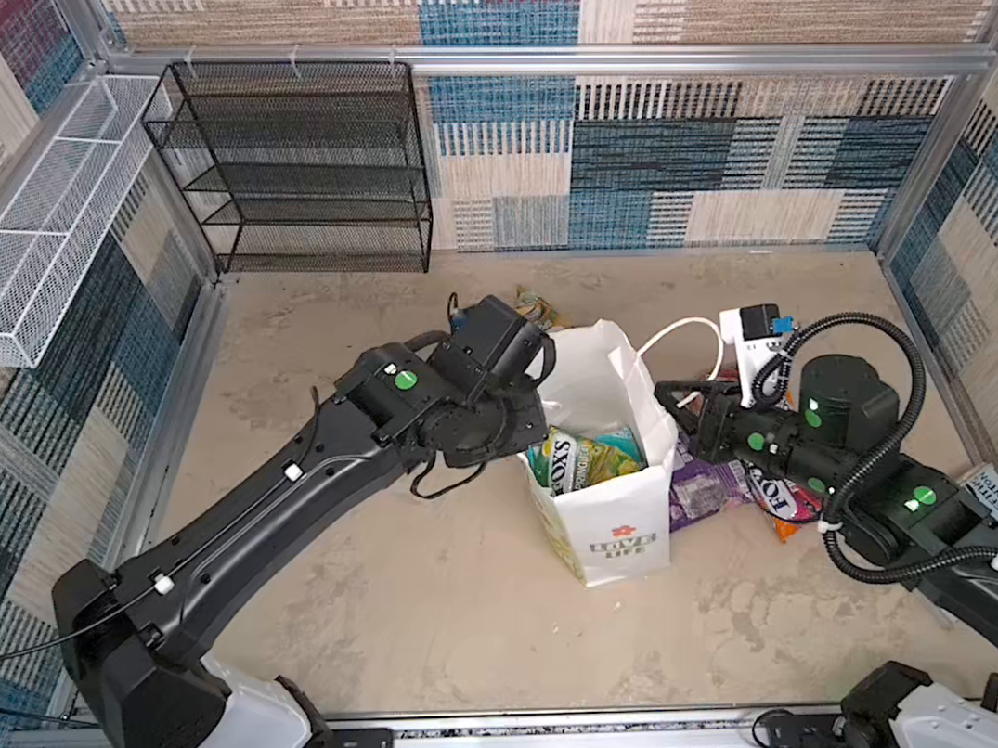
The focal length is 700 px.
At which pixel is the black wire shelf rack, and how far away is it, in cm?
(304, 165), 113.5 cm
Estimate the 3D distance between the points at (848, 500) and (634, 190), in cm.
74.3
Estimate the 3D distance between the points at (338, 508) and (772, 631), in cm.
61.1
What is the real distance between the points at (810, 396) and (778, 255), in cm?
77.3
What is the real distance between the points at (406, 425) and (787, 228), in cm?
99.9
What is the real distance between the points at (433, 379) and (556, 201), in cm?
76.8
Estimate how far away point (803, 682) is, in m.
0.804
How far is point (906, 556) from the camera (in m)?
0.526
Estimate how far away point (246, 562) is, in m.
0.431
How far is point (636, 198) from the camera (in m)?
1.211
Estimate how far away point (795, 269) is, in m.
1.232
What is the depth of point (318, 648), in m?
0.826
